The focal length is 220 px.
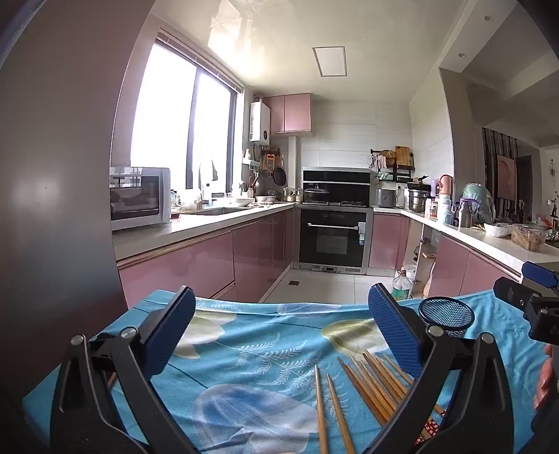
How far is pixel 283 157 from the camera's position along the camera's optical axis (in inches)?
116.54

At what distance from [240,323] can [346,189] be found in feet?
8.417

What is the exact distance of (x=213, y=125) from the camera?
202.8 centimetres

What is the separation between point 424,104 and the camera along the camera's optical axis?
1742 millimetres

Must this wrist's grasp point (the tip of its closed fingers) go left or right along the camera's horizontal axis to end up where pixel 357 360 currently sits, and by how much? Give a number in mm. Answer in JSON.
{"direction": "right", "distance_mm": 114}

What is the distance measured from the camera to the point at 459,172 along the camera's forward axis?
51.83 inches

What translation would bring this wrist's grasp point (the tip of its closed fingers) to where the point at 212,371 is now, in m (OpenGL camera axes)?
(-0.093, -0.165, -0.104)

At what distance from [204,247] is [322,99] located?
2731 millimetres

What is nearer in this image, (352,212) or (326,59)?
(326,59)

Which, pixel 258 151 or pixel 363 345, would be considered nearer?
pixel 363 345

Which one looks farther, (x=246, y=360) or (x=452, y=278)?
(x=452, y=278)

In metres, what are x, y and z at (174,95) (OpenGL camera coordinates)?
(-0.878, 1.075, -1.369)

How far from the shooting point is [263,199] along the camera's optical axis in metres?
2.370

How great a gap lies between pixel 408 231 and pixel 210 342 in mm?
2126

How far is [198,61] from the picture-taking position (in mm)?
1438

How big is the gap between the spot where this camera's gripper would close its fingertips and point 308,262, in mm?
2475

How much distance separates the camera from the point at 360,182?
2.622 meters

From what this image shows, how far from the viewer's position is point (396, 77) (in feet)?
5.545

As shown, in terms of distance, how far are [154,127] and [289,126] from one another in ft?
6.008

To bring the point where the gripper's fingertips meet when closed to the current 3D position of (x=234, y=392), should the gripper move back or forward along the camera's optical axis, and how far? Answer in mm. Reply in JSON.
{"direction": "forward", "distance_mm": 72}

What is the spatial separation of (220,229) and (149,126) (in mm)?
968

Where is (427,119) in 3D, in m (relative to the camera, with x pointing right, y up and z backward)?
(1.623, 1.176, -1.763)

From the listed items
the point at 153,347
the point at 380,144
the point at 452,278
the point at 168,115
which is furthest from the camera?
the point at 380,144

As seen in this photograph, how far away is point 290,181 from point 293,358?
281.1cm

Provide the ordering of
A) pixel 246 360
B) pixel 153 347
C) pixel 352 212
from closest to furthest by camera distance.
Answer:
pixel 153 347 → pixel 246 360 → pixel 352 212

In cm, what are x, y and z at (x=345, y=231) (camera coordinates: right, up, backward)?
(72.2, -6.6, -235.6)

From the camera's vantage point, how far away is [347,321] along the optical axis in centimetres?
36.3
